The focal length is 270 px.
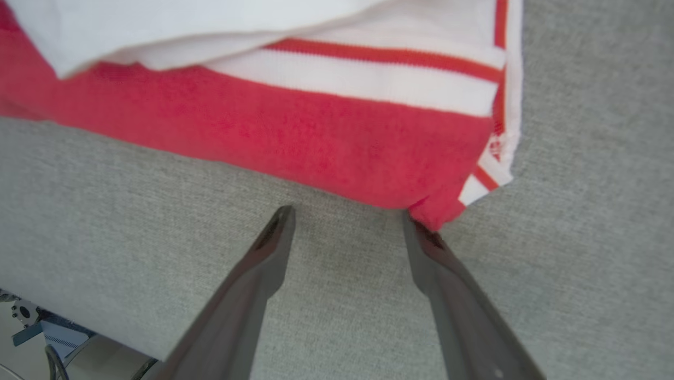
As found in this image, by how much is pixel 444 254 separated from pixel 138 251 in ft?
0.440

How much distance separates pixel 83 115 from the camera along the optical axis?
89 millimetres

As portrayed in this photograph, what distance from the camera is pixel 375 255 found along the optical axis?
0.109 m

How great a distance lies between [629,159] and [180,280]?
187mm

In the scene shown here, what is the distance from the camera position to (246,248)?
116 mm

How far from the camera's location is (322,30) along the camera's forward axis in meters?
0.069

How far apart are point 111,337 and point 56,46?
178mm

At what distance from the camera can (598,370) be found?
11.3 cm

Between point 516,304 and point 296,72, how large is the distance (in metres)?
0.119

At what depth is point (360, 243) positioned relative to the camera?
10.8 centimetres

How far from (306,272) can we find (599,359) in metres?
0.133

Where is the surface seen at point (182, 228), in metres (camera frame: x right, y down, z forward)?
(-0.067, 0.017, 0.117)

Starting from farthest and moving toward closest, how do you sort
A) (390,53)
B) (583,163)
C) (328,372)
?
(328,372), (583,163), (390,53)

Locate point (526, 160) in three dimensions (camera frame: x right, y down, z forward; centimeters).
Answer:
(6.4, -1.0, 9.1)

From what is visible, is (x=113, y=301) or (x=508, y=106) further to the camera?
(x=113, y=301)

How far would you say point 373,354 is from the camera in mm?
127

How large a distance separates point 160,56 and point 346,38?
0.051 m

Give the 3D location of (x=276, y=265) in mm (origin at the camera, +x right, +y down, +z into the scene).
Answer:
(-19, 23, 83)

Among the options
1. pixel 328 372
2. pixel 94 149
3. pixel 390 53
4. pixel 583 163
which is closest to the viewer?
pixel 390 53

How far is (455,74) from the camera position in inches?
2.65

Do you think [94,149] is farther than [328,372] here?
No

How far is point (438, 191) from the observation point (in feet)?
0.263

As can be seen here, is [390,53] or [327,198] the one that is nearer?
[390,53]
